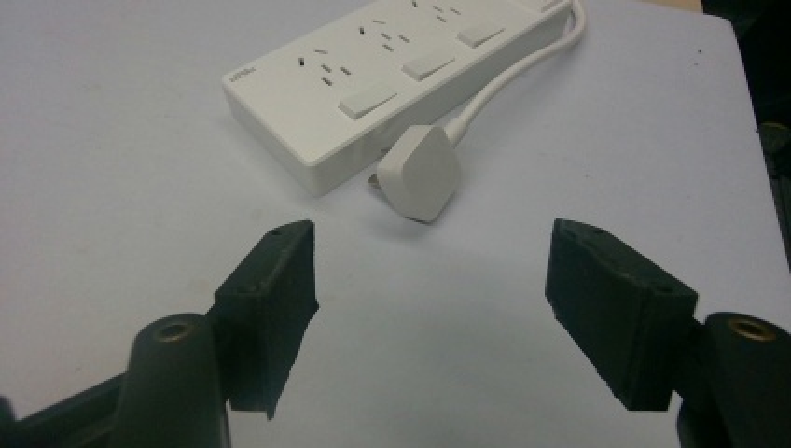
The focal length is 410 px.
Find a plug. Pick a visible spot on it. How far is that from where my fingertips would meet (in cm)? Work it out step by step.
Where the fingertips would meet: pixel (426, 247), depth ≈ 11.2 cm
Plug: pixel (416, 178), depth ≈ 17.7 cm
Forward = object depth − fingertip depth = 17.7 − 11.2 = 6.5 cm
Right of the fingertips ≈ 0.1 cm
Down from the fingertips ≈ -2.6 cm
Straight-line distance = √(forward² + right² + down²) = √(6.5² + 0.1² + (-2.6)²) = 7.0 cm
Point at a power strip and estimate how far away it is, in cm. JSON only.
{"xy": [377, 73], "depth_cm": 22.1}
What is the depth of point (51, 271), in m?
0.183
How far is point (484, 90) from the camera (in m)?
0.210
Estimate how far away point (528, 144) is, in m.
0.227
